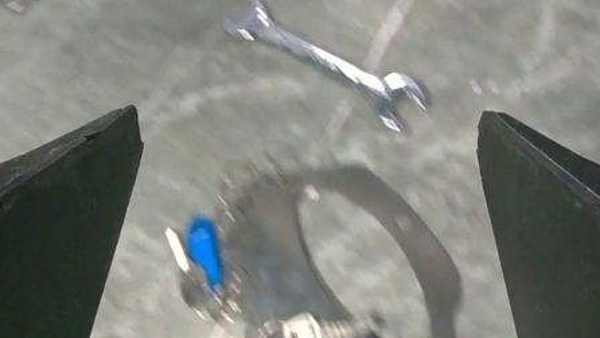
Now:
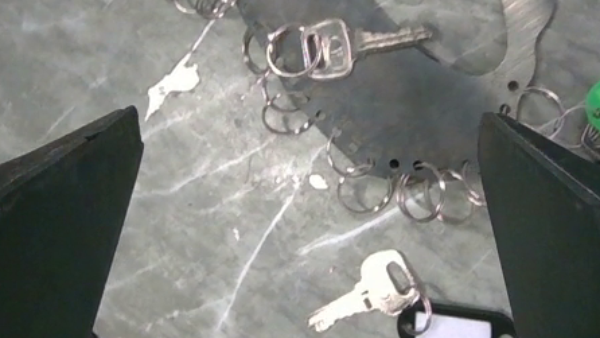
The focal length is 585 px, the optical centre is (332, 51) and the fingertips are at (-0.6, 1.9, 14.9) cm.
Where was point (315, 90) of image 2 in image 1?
out of view
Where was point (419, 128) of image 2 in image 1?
out of view
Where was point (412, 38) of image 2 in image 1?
[365, 331]
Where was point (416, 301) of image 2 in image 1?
out of view
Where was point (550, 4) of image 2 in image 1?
[458, 293]
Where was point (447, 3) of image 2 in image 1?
[386, 296]
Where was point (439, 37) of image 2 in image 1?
[384, 326]
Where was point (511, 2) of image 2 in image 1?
[430, 293]
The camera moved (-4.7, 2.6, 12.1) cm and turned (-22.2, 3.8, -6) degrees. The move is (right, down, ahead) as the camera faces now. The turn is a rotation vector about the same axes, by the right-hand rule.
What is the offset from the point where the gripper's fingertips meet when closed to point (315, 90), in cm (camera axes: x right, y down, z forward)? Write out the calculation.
Match in image 1: out of view, so can't triangulate
Estimated depth ≈ 25.0 cm
Right of the camera = (x - centre x) · depth / focal length = (315 - 332) · 25.0 / 585 = -0.7 cm
Down from the camera = (y - centre y) · depth / focal length = (90 - 51) · 25.0 / 585 = 1.7 cm
Offset = (right, down, depth) - fingertips = (-0.7, 1.7, 25.0) - (-0.6, 1.9, 14.9) = (-0.1, -0.2, 10.1) cm
Would the fingertips close on that exact spot? no
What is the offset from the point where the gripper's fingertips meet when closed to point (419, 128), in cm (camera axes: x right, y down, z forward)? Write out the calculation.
Match in image 1: out of view, so can't triangulate
Estimated depth ≈ 23.8 cm
Right of the camera = (x - centre x) · depth / focal length = (419 - 332) · 23.8 / 585 = 3.5 cm
Down from the camera = (y - centre y) · depth / focal length = (128 - 51) · 23.8 / 585 = 3.1 cm
Offset = (right, down, depth) - fingertips = (3.5, 3.1, 23.8) - (-0.6, 1.9, 14.9) = (4.1, 1.2, 8.9) cm
Would the fingertips close on that exact spot? no
